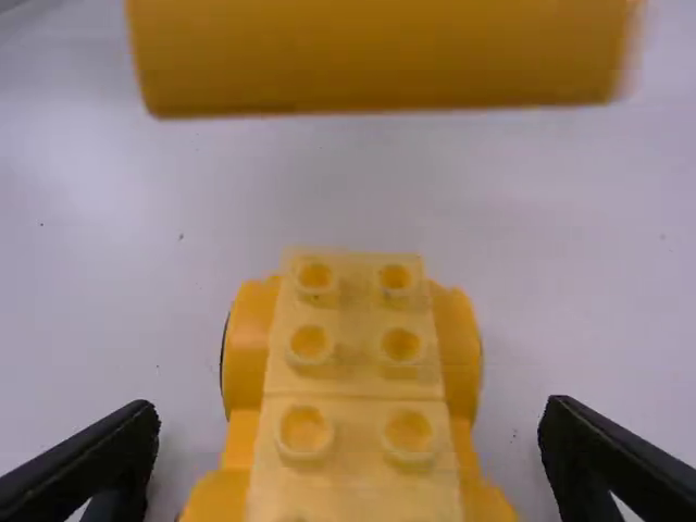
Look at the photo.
- the spot at (533, 419) vs the spot at (446, 485) farther: the spot at (533, 419)
- farther object (the spot at (564, 145) | the spot at (211, 445)): the spot at (564, 145)
- more distant: the spot at (405, 472) or the spot at (65, 37): the spot at (65, 37)
- estimated depth of the spot at (123, 79): 258 mm
- estimated 3D distance, the spot at (564, 145) to the spot at (65, 37): 346 mm
